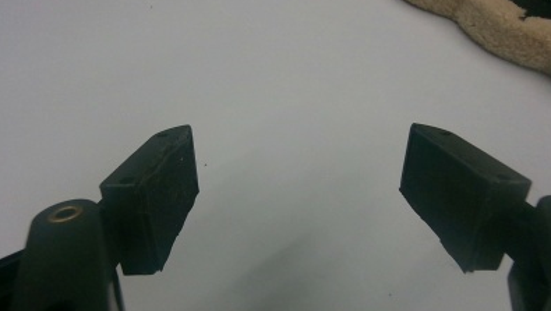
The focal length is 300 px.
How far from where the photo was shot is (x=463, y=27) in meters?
0.247

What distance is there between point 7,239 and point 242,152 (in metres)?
0.118

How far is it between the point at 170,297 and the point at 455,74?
0.762 ft

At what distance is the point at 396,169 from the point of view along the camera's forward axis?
168 millimetres

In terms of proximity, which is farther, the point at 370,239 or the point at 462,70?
the point at 462,70

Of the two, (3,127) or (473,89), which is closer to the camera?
(3,127)

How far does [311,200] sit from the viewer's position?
0.156 metres

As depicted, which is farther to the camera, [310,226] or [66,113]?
[66,113]

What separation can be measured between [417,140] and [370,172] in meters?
0.073

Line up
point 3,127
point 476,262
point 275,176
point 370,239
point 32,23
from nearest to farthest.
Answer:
point 476,262 < point 370,239 < point 275,176 < point 3,127 < point 32,23

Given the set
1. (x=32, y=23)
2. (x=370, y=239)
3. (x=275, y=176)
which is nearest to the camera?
(x=370, y=239)

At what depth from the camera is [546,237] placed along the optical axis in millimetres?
61

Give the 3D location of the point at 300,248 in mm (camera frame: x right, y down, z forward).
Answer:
(12, 44, 141)

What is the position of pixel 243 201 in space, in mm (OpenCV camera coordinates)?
(-16, 24, 155)

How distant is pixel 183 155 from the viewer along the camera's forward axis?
9.6 cm

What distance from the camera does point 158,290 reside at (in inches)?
5.10

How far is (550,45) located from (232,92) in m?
0.217

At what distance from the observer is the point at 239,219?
14.9 cm

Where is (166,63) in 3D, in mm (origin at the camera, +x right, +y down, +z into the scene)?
(-79, -67, 223)

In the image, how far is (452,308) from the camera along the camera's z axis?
0.409 ft

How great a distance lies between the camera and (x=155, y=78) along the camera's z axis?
212mm

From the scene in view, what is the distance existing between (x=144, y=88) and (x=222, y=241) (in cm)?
12.5

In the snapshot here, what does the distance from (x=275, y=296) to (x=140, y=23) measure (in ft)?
0.798
